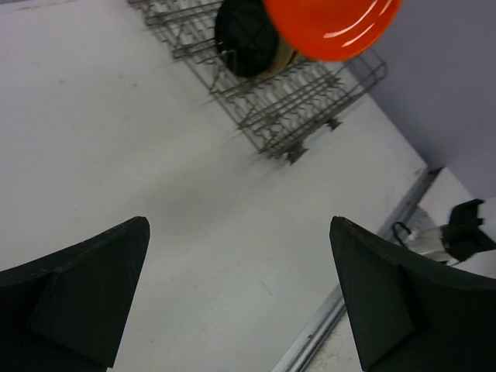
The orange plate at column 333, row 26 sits 0.196 m from the gripper's fingertips.
